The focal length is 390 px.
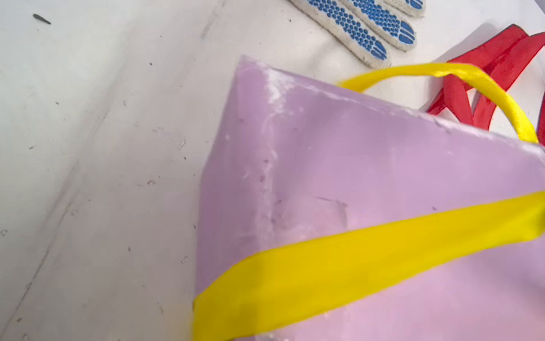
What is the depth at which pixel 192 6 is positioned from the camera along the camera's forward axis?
21.5 cm

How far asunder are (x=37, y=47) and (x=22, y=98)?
0.082 ft

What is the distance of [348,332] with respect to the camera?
102 mm

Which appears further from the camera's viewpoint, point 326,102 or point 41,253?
point 41,253

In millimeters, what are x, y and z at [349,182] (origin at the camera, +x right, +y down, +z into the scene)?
(22, 3, 115)

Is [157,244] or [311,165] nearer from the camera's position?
[311,165]

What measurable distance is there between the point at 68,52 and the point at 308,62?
0.132m

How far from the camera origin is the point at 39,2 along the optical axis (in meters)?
0.178

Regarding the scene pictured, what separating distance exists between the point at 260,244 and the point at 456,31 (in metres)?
0.305

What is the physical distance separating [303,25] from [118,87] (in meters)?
0.125

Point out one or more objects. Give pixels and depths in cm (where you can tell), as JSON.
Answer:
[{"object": "lilac gift box", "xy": [382, 302]}, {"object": "yellow ribbon", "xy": [352, 267], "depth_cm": 9.2}]

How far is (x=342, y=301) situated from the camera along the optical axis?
9.4 cm

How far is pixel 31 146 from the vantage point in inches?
6.22

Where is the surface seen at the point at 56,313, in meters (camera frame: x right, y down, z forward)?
(-0.081, 0.050, 0.145)

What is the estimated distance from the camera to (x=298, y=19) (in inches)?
9.82

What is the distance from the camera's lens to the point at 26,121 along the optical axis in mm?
160

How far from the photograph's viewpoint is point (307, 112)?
4.60 inches

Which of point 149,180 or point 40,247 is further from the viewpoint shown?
point 149,180
